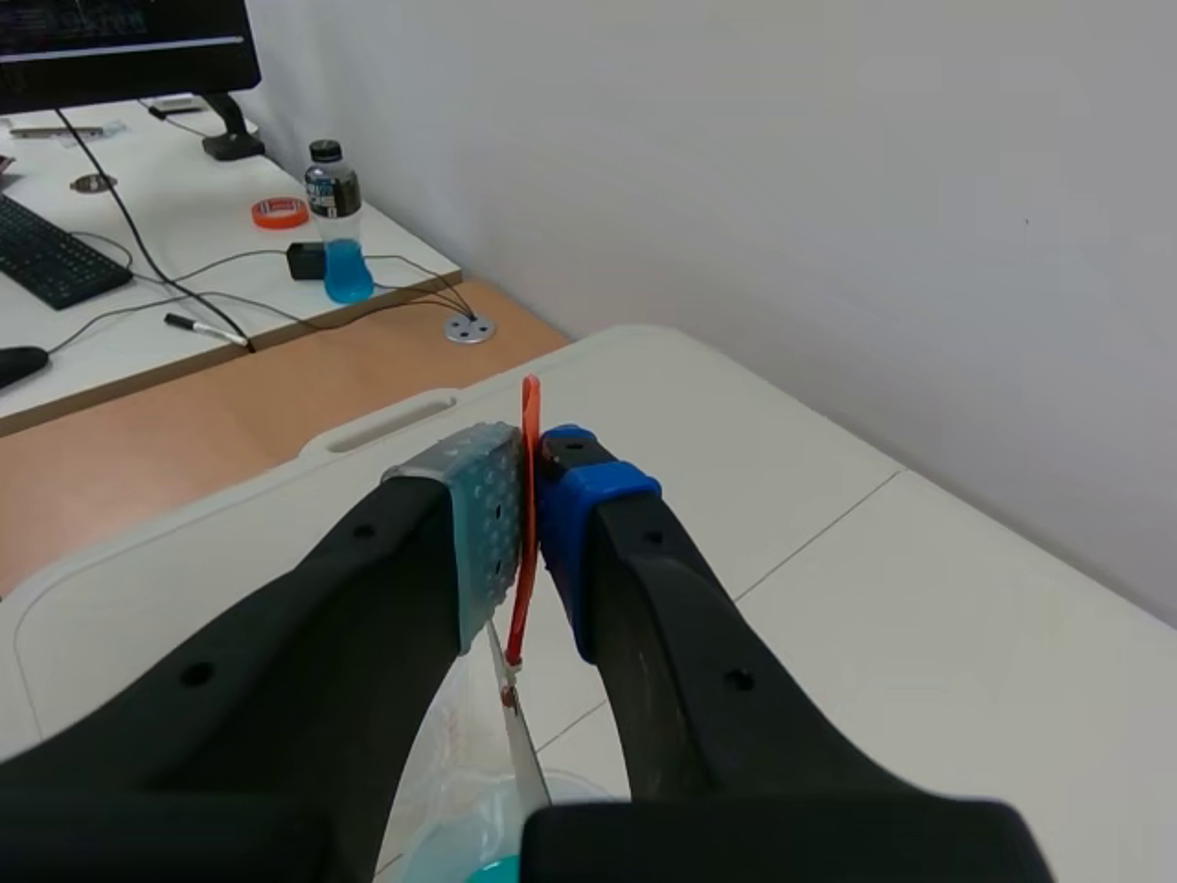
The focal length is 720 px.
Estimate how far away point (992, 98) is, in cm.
52.0
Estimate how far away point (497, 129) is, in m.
0.960
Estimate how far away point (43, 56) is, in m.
1.072
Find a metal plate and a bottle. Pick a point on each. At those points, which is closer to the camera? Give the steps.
Metal plate: at (464, 330), depth ≈ 102.9 cm
Bottle: at (333, 183), depth ≈ 93.3 cm
Comparison: 93.3 < 102.9
Answer: bottle
